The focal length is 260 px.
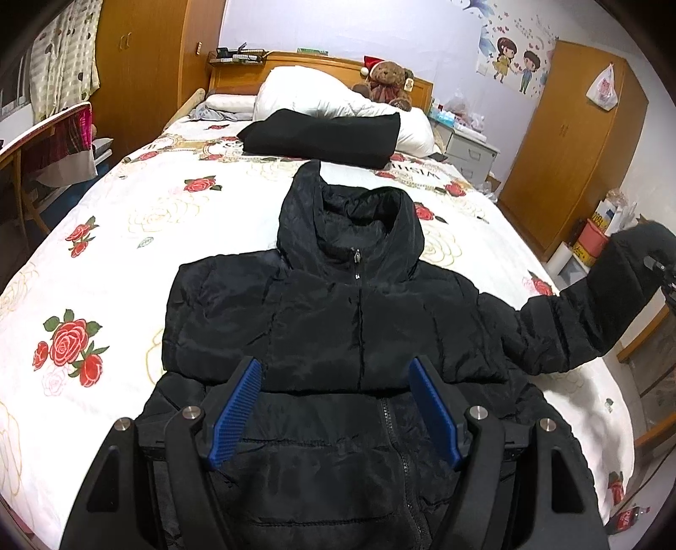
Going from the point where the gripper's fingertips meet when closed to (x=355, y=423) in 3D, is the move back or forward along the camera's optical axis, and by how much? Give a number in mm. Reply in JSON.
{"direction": "forward", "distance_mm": 86}

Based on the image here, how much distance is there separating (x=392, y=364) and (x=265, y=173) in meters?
0.62

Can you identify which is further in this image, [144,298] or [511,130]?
[511,130]

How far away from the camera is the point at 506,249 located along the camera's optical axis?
63.1 centimetres

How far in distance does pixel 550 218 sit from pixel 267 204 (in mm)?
2007

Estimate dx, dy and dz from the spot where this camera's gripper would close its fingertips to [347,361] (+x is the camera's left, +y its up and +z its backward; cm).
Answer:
(-1.4, -3.5, -11.5)

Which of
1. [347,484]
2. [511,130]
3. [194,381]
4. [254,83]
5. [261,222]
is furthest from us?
[511,130]

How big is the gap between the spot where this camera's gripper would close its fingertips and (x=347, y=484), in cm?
11.8

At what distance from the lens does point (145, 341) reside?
10.39 inches

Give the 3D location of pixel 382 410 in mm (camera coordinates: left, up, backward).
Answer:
(-47, -117, -232)

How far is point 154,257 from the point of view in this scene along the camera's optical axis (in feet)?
1.21

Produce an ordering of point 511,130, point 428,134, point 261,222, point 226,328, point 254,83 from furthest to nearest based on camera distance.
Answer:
point 511,130
point 254,83
point 428,134
point 261,222
point 226,328

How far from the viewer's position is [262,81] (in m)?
1.18

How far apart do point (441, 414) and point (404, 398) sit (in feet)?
0.62

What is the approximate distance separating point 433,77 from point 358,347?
1925mm

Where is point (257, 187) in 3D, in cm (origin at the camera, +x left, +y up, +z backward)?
(19.0, 25.4, -58.8)

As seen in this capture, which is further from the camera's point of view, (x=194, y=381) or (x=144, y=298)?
(x=144, y=298)

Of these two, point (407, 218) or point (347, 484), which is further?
point (407, 218)

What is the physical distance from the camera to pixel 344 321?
0.919 feet

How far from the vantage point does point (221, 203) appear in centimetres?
51.4

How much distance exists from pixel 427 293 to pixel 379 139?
694 mm

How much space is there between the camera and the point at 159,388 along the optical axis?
0.20 metres

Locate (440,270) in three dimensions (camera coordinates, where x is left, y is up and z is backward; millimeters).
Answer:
(-182, 34, -416)

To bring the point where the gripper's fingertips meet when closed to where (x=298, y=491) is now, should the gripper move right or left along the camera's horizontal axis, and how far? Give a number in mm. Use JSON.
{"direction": "left", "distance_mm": 26}

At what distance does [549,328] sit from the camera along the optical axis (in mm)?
310

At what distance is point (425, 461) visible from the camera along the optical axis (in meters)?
0.18

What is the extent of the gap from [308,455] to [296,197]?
389mm
